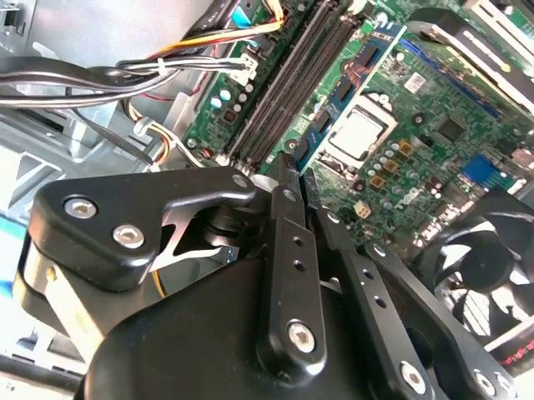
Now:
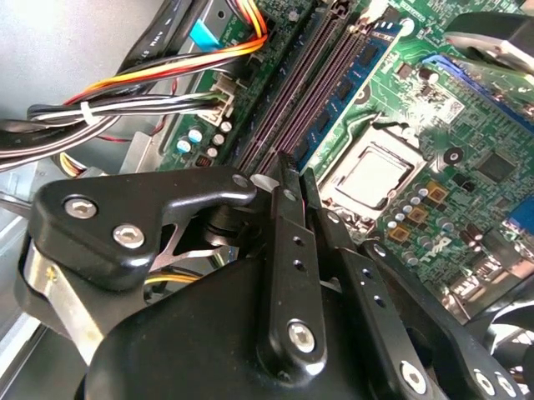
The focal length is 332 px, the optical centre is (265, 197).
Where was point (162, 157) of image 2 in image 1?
[196, 114]
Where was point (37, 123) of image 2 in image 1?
[127, 71]
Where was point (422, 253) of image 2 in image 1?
[396, 201]
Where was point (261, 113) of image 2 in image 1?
[275, 80]
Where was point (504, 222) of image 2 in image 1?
[459, 175]
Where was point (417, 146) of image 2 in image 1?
[390, 110]
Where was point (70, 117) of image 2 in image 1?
[149, 68]
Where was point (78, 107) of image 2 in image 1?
[156, 61]
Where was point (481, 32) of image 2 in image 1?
[423, 20]
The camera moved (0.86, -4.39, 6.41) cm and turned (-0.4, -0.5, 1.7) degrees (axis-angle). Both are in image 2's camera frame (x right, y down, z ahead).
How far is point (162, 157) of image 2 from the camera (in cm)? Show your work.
In image 1: (196, 114)
Lens distortion: small
With the camera's turn undone = (196, 114) rotated by (0.4, 0.5, -1.7) degrees = (196, 114)
Shift in y = 114 − 157 = -43 px
Pixels from centre = 114 − 197 = -83 px
Depth = (focal length × move down − pixels from centre × move ahead) ÷ shift = (332 × (-4.39) − (-83) × 6.41) ÷ (-43) = (-1457.48 − (-532.03)) ÷ (-43) = -925.45 ÷ (-43) = 21.5 cm
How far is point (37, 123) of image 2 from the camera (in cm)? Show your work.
In image 1: (127, 71)
Lens distortion: small
With the camera's turn undone = (127, 71) rotated by (0.4, 0.5, -1.7) degrees = (126, 73)
Shift in x = 126 − 37 = 89 px
Pixels from centre = 126 − 265 = -139 px
Depth = (focal length × move right − pixels from centre × move ahead) ÷ shift = (332 × 0.86 − (-139) × 6.41) ÷ 89 = (285.52 − (-890.99)) ÷ 89 = 1176.51 ÷ 89 = 13.2 cm
